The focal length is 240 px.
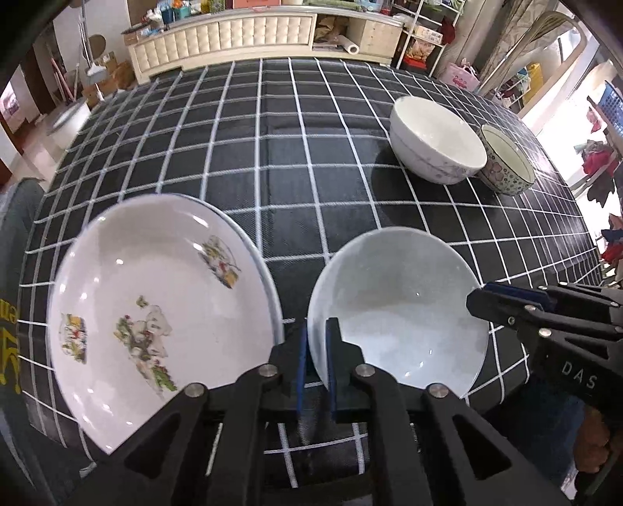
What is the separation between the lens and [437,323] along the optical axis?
0.143 metres

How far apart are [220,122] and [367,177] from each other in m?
0.180

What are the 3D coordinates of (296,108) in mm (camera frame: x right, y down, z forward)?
(-23, -188, 251)

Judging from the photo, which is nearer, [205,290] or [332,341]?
[332,341]

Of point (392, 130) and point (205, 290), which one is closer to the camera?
point (205, 290)

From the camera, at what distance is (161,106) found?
0.239m

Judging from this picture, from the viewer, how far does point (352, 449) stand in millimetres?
129

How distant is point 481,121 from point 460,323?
1.495 ft

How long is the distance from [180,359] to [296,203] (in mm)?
150

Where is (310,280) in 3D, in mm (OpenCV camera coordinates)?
(-3, 14, 174)

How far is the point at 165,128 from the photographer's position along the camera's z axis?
8.69 inches

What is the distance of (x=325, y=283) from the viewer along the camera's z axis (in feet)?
0.388

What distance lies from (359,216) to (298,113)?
0.517 ft

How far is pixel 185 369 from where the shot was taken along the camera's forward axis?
12.8 centimetres

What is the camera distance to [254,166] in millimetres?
207

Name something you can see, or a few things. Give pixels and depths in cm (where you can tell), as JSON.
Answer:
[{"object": "pale blue bowl", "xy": [401, 307], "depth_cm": 15.4}, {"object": "cream cabinet", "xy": [233, 35]}, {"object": "flowered white plate", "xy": [155, 307], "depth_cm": 13.8}]

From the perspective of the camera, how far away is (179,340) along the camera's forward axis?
0.134 metres

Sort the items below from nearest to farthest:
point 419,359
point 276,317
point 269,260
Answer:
point 276,317 → point 419,359 → point 269,260
